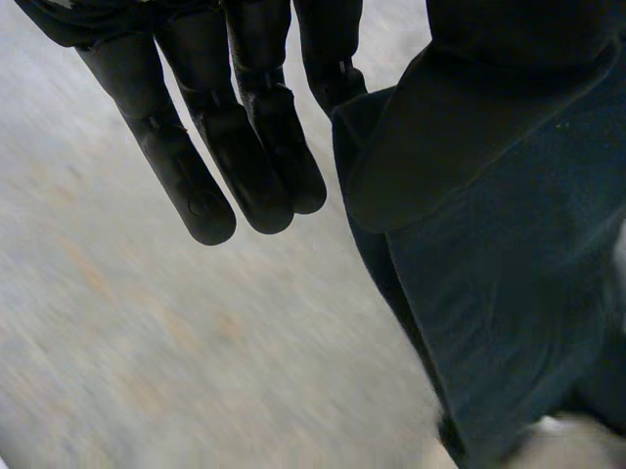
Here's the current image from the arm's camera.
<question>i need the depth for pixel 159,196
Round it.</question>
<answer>45 cm.</answer>
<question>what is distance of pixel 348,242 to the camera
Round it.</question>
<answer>45 cm.</answer>
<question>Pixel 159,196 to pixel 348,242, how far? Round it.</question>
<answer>23 cm.</answer>
